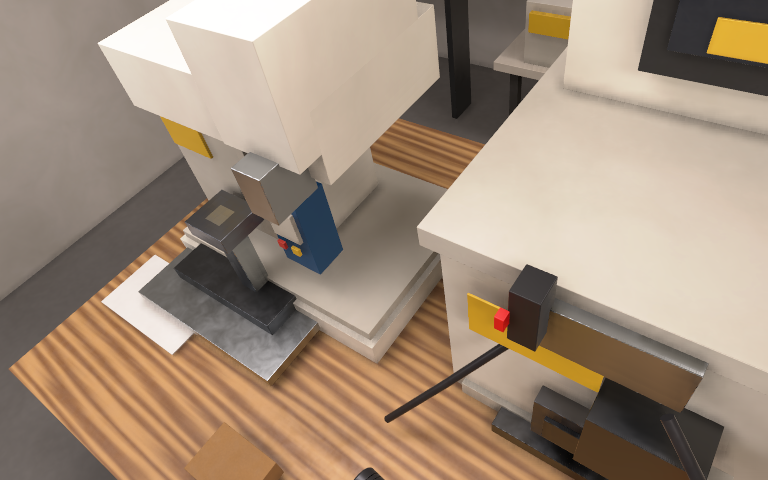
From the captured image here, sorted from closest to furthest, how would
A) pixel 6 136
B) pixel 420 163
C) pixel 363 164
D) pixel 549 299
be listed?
pixel 549 299 < pixel 363 164 < pixel 420 163 < pixel 6 136

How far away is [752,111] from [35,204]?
349.2 cm

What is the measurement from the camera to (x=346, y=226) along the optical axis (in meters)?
1.956

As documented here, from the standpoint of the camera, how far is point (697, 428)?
101.5cm

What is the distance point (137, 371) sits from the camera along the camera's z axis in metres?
1.845

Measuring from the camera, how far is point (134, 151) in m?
3.545

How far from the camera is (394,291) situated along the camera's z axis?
173.0 cm

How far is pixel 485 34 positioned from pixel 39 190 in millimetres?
3097

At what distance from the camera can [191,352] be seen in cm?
186.3

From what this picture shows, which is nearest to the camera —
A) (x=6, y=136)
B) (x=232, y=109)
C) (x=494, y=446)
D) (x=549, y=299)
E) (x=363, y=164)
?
(x=549, y=299)

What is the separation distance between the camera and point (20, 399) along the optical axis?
8.873 ft

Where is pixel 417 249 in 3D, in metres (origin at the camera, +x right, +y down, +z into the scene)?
(0.115, 0.033, 1.832)

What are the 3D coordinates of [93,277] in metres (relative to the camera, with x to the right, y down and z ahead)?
(-1.746, 0.225, 3.200)

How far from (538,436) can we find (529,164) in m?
0.757

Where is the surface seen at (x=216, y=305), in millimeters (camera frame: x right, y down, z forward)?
(-600, 235, 1907)

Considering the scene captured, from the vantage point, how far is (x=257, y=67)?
0.929m

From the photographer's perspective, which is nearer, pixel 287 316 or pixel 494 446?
pixel 494 446

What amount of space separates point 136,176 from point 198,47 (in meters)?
2.945

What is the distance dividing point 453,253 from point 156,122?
312.4 cm

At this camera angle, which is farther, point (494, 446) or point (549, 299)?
point (494, 446)

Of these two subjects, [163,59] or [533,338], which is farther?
[163,59]

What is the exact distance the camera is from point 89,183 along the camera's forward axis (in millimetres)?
3374

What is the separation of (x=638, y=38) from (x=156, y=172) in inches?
132.39
